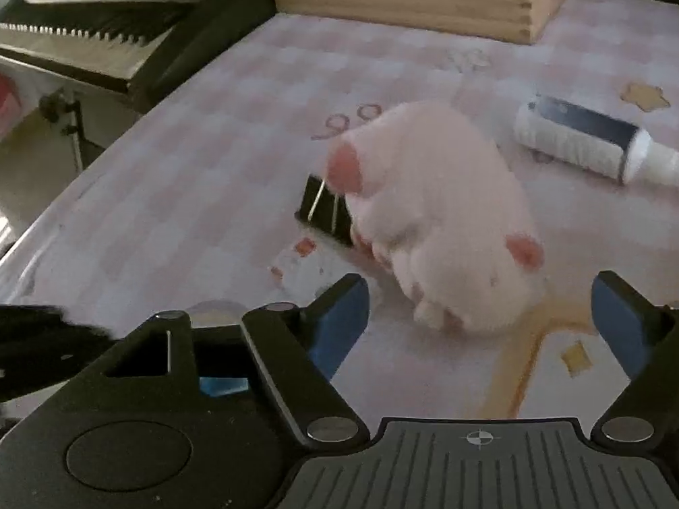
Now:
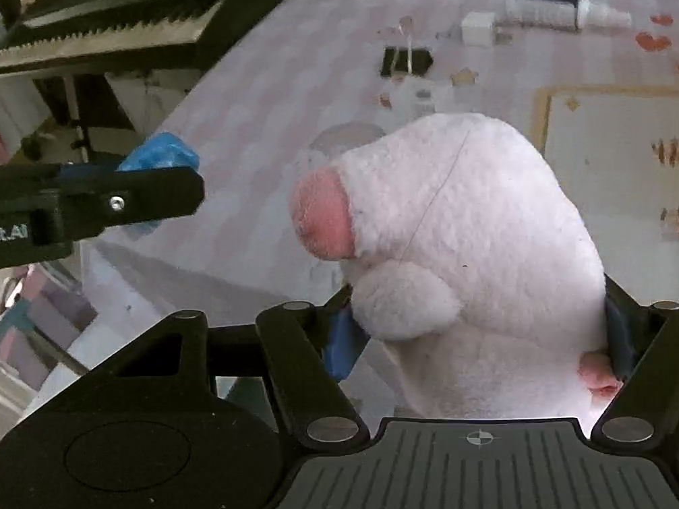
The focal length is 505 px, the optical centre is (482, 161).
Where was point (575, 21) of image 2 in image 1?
[620, 171]
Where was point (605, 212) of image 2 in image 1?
out of view
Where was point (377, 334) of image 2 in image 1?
on the gripper
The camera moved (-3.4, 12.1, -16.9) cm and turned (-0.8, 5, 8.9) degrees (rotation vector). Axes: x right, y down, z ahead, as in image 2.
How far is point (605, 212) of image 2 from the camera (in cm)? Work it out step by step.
In image 1: out of view, so can't triangulate
Estimated depth: about 30.0 cm
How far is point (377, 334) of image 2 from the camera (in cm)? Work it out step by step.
In image 1: it moves with the camera, so can't triangulate
Estimated depth: about 10.0 cm
